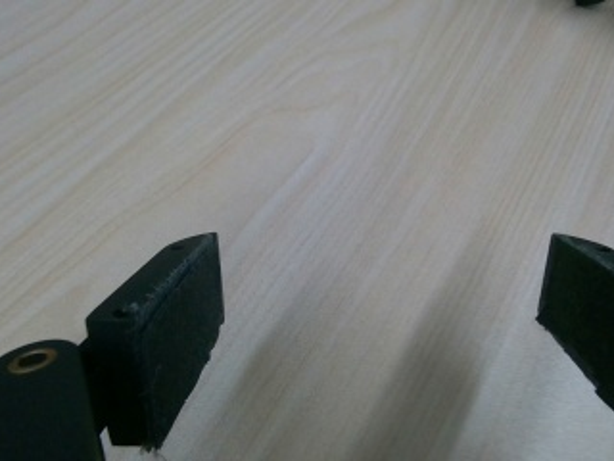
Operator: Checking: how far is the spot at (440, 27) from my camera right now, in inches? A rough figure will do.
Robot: 7 inches
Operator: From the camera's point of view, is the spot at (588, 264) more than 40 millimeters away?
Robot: yes
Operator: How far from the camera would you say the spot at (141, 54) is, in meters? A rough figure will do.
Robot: 0.19 meters
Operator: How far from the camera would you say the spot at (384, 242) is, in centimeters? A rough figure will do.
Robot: 14 centimeters
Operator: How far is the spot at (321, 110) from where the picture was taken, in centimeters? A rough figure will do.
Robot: 17 centimeters
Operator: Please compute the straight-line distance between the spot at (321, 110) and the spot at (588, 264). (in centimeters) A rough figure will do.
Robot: 11 centimeters
